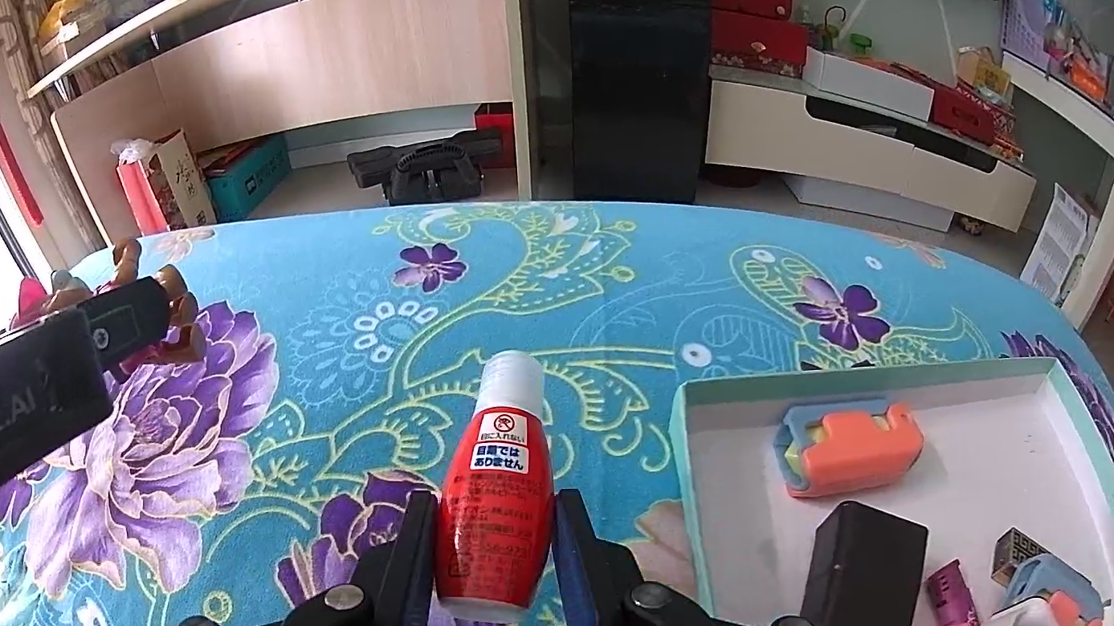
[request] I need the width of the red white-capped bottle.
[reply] 2.6cm.
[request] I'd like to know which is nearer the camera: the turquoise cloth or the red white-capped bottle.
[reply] The red white-capped bottle.
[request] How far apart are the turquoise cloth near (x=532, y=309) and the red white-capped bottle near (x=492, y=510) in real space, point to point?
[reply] 16.2cm.
